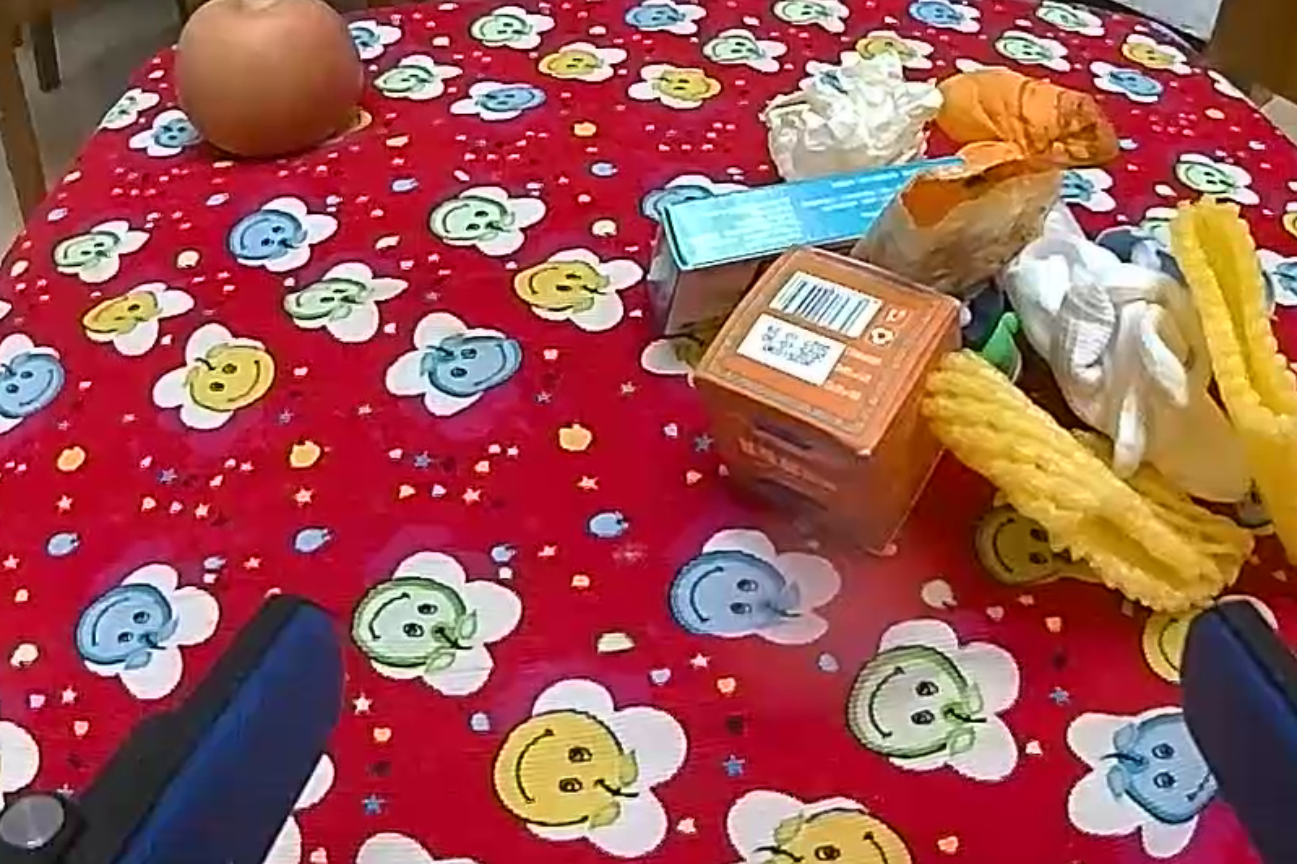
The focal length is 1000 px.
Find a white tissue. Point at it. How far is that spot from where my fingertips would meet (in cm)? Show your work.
Where the fingertips would meet: pixel (767, 577), depth ≈ 13.1 cm
White tissue: pixel (857, 111), depth ≈ 31.9 cm
Ahead = object depth − fingertip depth = 31.9 − 13.1 = 18.8 cm
Right of the fingertips ≈ 2.9 cm
Down from the fingertips ≈ -10.2 cm
Straight-line distance = √(ahead² + right² + down²) = √(18.8² + 2.9² + (-10.2)²) = 21.6 cm
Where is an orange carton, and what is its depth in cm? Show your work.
Pixel: (812, 375)
Edge pixels: (775, 491), (888, 273)
Span in the image = √((888 − 775)² + (491 − 273)²) = 246 px
True span ≈ 5.6 cm
Distance from the camera = focal length × true span ÷ span in the image = 1000 × 5.6 ÷ 246 = 22.8 cm
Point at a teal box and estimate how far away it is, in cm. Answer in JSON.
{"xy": [713, 244], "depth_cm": 25.3}
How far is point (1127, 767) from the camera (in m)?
0.185
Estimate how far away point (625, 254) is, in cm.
31.7
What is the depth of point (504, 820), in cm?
17.3
